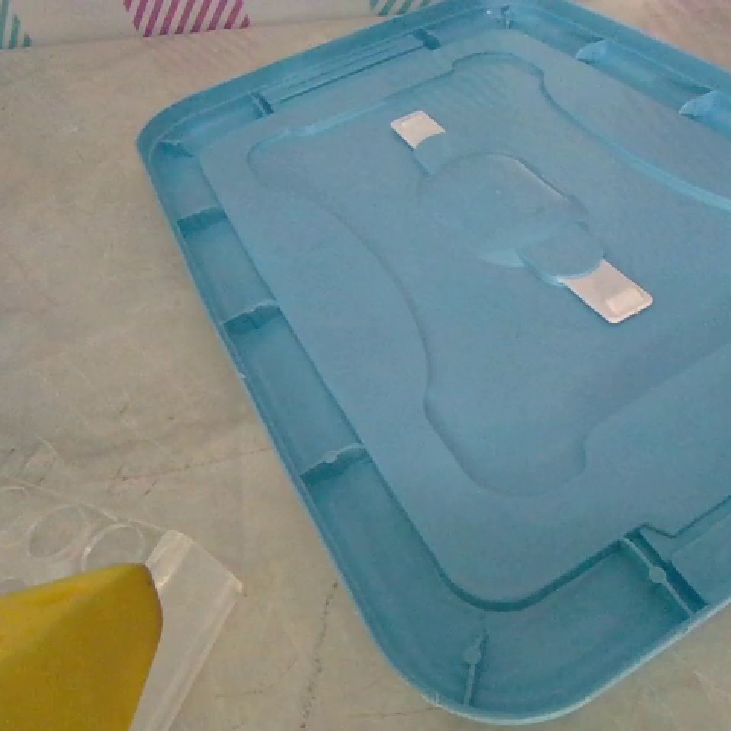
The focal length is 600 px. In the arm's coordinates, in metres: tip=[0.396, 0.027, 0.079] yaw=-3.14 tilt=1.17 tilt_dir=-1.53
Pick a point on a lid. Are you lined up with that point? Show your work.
Lid: at (574, 312)
Going straight down, the gripper lands at: (477, 683)
Gap right in the image: about 0.038 m
Gap up in the image: about 0.115 m
Image right, in the arm's axes = (cos(yaw), sin(yaw)) = (cos(-3.14), sin(-3.14)) = (-1.000, -0.002)
Image up, in the arm's axes = (-sin(yaw), cos(yaw)) = (0.002, -1.000)
Move = gap right * image right + gap up * image up = 0.038 * (-1.000, -0.002) + 0.115 * (0.002, -1.000) = (-0.038, -0.115) m
Goal = tip + move = (0.396, 0.027) + (-0.038, -0.115) = (0.358, -0.088) m
Distance to move = sqrt((-0.038)^2 + (-0.115)^2) = 0.121 m
Lined up (within 0.02 m)? 0.121 >= 0.02, so no
